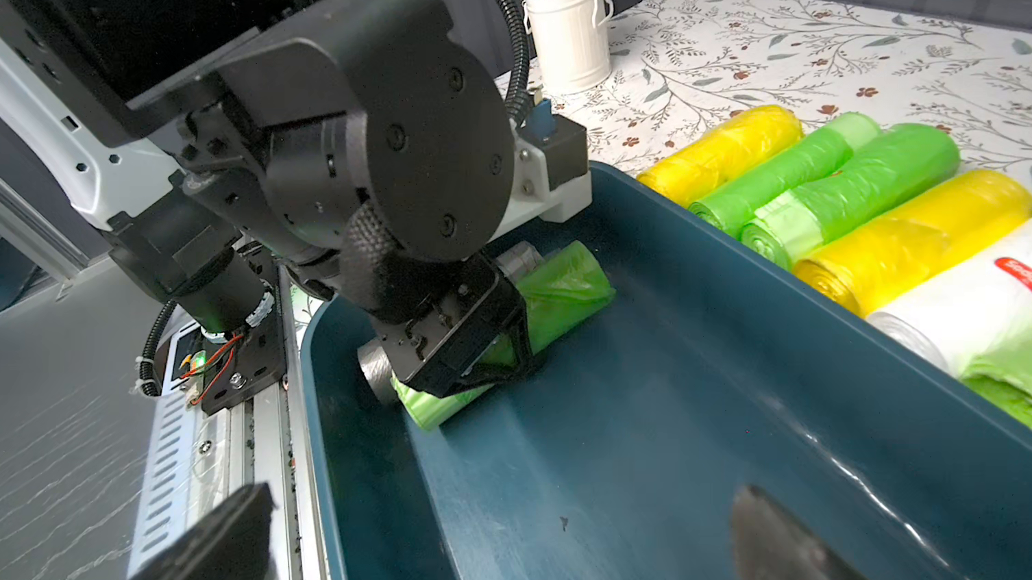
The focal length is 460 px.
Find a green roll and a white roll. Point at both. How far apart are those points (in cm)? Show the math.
Green roll: at (568, 290), depth ≈ 28.3 cm
White roll: at (961, 313), depth ≈ 22.7 cm
Offset in the image plane ≈ 18.7 cm
Depth offset = 28.3 - 22.7 = 5.6 cm
Straight-line distance = sqrt(offset in the image plane^2 + depth offset^2) = sqrt(18.7^2 + 5.6^2) = 19.5 cm
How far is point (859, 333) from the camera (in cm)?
20.0
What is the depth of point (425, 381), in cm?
21.2
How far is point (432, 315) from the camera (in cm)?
21.8
